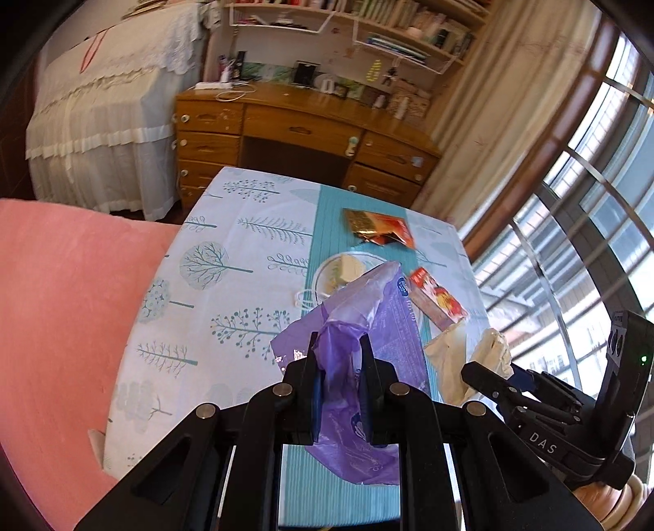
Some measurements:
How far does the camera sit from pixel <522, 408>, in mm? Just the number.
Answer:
102
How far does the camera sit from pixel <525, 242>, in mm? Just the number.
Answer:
710
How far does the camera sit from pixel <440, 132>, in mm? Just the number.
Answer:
963
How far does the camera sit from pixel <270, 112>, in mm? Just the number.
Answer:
817
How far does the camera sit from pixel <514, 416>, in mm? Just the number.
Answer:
101
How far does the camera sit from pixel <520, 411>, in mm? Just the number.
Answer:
99
